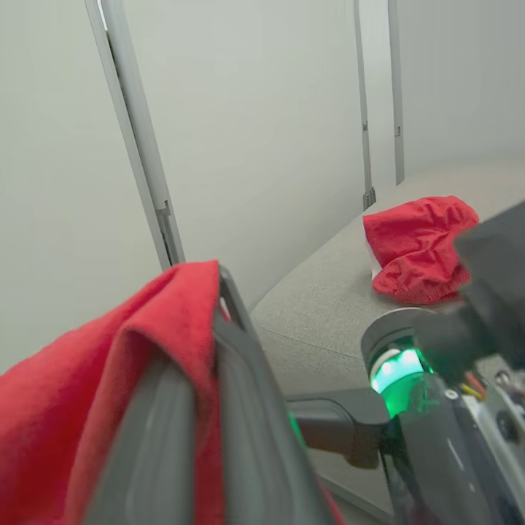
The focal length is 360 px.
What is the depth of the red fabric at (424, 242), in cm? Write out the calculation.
Physical size ≈ 14.0 cm
Opposite edges: (418, 199), (433, 302)
Size in pixels = √((433 − 418)² + (302 − 199)²) = 104 px
Depth = focal length × physical size / size in pixels = 360 × 14.0 / 104 = 48.5 cm
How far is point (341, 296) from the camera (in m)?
0.54
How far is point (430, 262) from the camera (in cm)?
44.3
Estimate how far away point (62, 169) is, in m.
0.60
